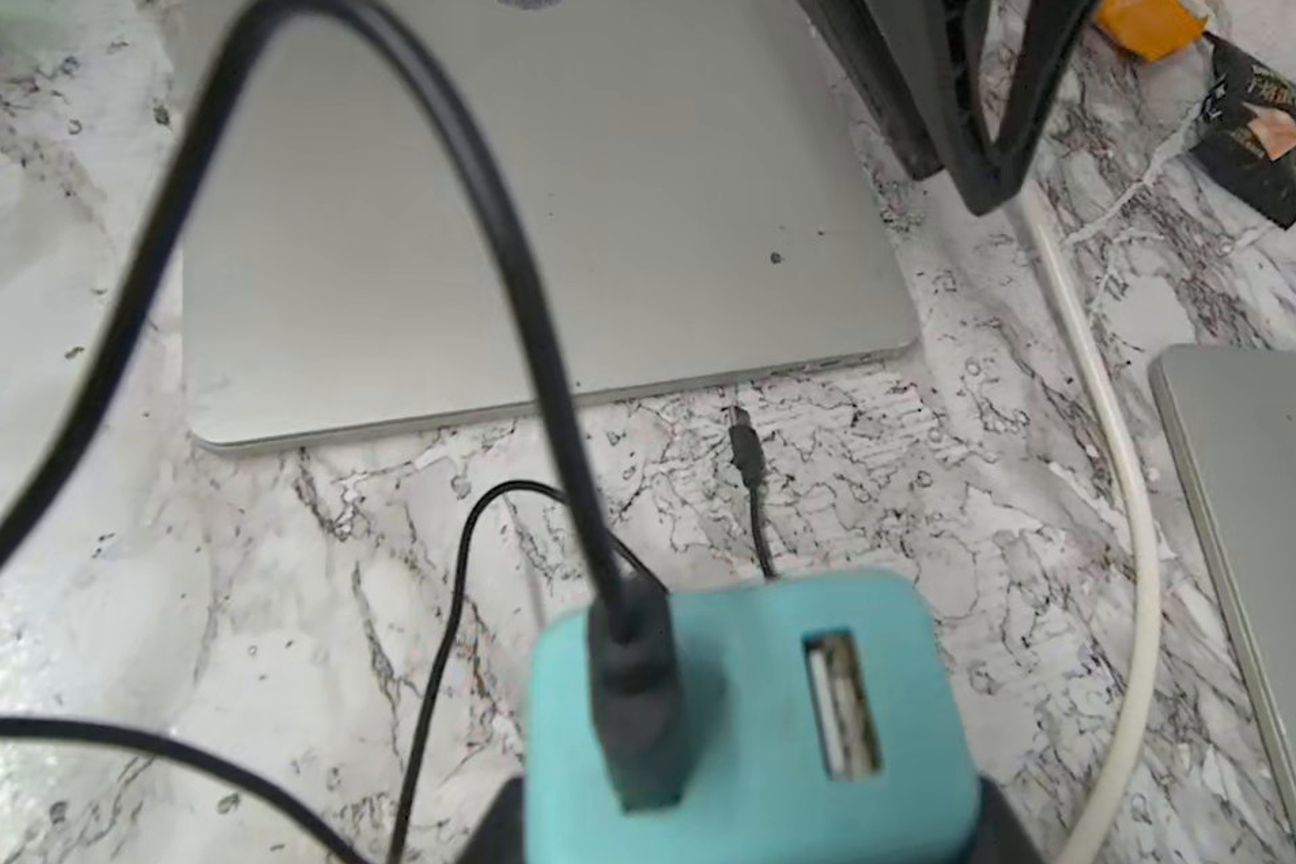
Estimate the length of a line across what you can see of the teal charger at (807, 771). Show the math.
Physical size ≈ 3.8 cm
Opposite edges: (525, 824), (965, 742)
Size in pixels = √((965 - 525)² + (824 - 742)²) = 448 px
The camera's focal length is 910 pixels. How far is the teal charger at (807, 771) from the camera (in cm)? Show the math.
Depth = focal length · physical size / size in pixels = 910 · 3.8 / 448 = 7.7 cm
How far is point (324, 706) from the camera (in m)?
0.216
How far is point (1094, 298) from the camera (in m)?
0.353
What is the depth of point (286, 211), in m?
0.264
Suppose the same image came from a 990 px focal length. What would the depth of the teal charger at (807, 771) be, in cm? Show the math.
Depth = focal length · physical size / size in pixels = 990 · 3.8 / 448 = 8.4 cm
